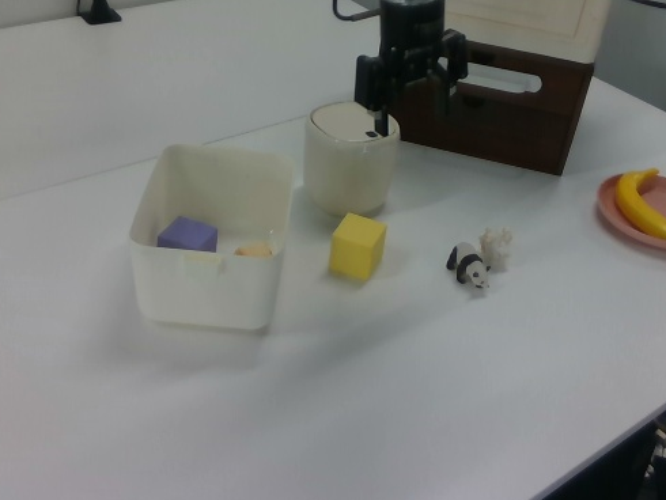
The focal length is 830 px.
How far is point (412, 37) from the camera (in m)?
0.93
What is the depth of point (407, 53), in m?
0.96
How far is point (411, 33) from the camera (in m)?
0.92
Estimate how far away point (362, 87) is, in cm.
97.2
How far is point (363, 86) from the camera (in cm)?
95.7
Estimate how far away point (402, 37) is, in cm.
92.9
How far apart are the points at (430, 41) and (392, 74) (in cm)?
6.2
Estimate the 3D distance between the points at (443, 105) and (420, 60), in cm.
8.5
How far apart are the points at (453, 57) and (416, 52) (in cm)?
6.8
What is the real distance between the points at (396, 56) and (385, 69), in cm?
3.4
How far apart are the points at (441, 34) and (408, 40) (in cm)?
4.1
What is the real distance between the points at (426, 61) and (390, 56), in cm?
4.8
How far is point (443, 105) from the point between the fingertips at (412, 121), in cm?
4.5
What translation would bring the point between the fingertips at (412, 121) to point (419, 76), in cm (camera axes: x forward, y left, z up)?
-4.2, -0.4, 5.0
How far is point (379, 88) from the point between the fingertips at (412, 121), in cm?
6.9
